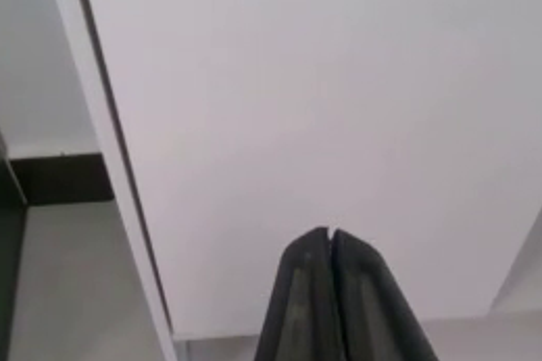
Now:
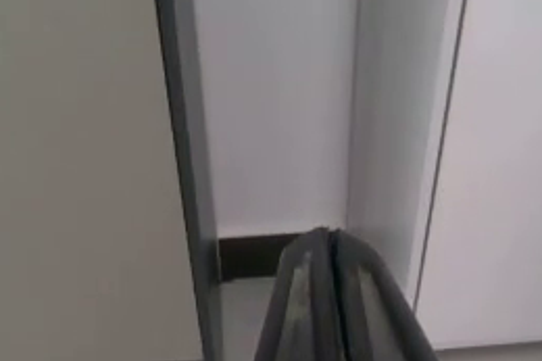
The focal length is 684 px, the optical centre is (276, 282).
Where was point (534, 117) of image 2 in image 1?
[243, 83]
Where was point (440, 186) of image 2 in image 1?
[137, 169]
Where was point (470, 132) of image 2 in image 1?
[151, 103]
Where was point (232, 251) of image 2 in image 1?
[29, 170]
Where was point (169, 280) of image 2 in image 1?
out of view
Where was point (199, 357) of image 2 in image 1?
out of view
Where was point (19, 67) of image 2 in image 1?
out of view
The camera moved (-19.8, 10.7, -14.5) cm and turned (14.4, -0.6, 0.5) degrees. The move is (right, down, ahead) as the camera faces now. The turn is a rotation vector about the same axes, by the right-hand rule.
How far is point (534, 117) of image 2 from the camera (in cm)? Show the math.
In image 1: (243, 83)
Lens distortion: small
Without the rotation = (243, 83) rotated by (-14.4, 0.6, -0.5) degrees = (250, 261)
Parallax in x = 250 - 534 = -284 px
Pixels from centre = 250 - 276 = -26 px
Depth = (focal length · move right - pixels from centre · move ahead) / parallax = (684 · (-19.8) - (-26) · (-14.5)) / (-284) = (-13543.2 - 377) / (-284) = -13920.2 / (-284) = 49.0 cm
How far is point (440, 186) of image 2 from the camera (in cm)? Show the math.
In image 1: (137, 169)
Lens distortion: small
Without the rotation = (137, 169) rotated by (-14.4, 0.6, -0.5) degrees = (146, 343)
Parallax in x = 146 - 440 = -294 px
Pixels from centre = 146 - 276 = -130 px
Depth = (focal length · move right - pixels from centre · move ahead) / parallax = (684 · (-19.8) - (-130) · (-14.5)) / (-294) = (-13543.2 - 1885) / (-294) = -15428.2 / (-294) = 52.5 cm
